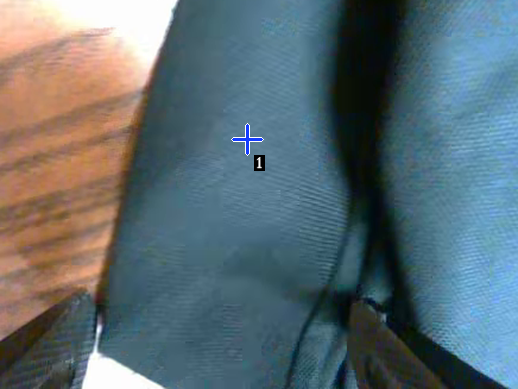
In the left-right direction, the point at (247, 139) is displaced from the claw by 6 mm right.
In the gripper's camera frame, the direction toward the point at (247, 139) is up.
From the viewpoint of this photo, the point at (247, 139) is 91 mm away.
